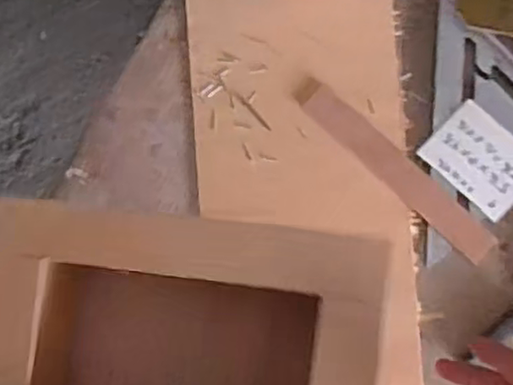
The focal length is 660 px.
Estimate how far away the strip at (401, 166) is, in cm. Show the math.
Endpoints: (300, 83), (491, 256)
Physical size ≈ 24.1 cm
Apparent size = √((491 − 300)² + (256 − 83)²) = 258 px
Distance from the camera = focal length × physical size ÷ apparent size = 660 × 24.1 ÷ 258 = 61.7 cm
